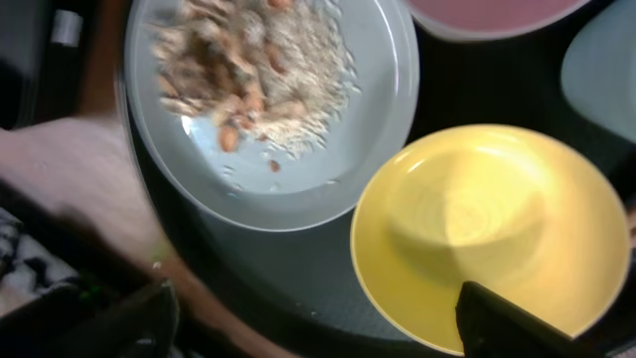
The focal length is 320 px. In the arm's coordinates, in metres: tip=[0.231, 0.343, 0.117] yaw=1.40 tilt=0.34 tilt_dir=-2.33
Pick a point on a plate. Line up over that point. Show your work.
Plate: at (288, 200)
Going straight down, the gripper lands at: (358, 211)
Gap right in the picture ≈ -0.056 m
Gap up in the picture ≈ -0.014 m (measured parallel to the ground, though from here the point appears above the landing spot)
Picture right, in the arm's axes = (cos(yaw), sin(yaw)) = (cos(1.40), sin(1.40)) = (0.170, 0.985)
Picture up, in the arm's axes = (-sin(yaw), cos(yaw)) = (-0.985, 0.170)
Move = gap right × picture right + gap up × picture up = -0.056 × (0.170, 0.985) + (-0.014) × (-0.985, 0.170) = (0.004, -0.058) m
Target = tip + move = (0.231, 0.343) + (0.004, -0.058) = (0.235, 0.285) m
Length of the move = √(0.004² + (-0.058)²) = 0.058 m
Lined up before the move (within 0.02 m)? 0.058 ≥ 0.02, so no
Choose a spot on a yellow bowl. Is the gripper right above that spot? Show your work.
Yellow bowl: at (489, 209)
Going straight down, the gripper lands at: (358, 211)
Gap right in the picture ≈ 0.072 m
Gap up in the picture ≈ -0.008 m
Picture right, in the arm's axes = (cos(yaw), sin(yaw)) = (cos(1.40), sin(1.40)) = (0.170, 0.985)
Picture up, in the arm's axes = (-sin(yaw), cos(yaw)) = (-0.985, 0.170)
Move = gap right × picture right + gap up × picture up = 0.072 × (0.170, 0.985) + (-0.008) × (-0.985, 0.170) = (0.020, 0.070) m
Target = tip + move = (0.231, 0.343) + (0.020, 0.070) = (0.251, 0.413) m
Length of the move = √(0.020² + 0.070²) = 0.073 m
Lined up (within 0.02 m)? 0.073 ≥ 0.02, so no
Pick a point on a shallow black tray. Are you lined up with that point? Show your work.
Shallow black tray: at (279, 276)
Going straight down, the gripper lands at: (358, 211)
Gap right in the picture ≈ -0.067 m
Gap up in the picture ≈ -0.078 m
Picture right, in the arm's axes = (cos(yaw), sin(yaw)) = (cos(1.40), sin(1.40)) = (0.170, 0.985)
Picture up, in the arm's axes = (-sin(yaw), cos(yaw)) = (-0.985, 0.170)
Move = gap right × picture right + gap up × picture up = -0.067 × (0.170, 0.985) + (-0.078) × (-0.985, 0.170) = (0.065, -0.079) m
Target = tip + move = (0.231, 0.343) + (0.065, -0.079) = (0.296, 0.264) m
Length of the move = √(0.065² + (-0.079)²) = 0.102 m
Lined up (within 0.02 m)? 0.102 ≥ 0.02, so no
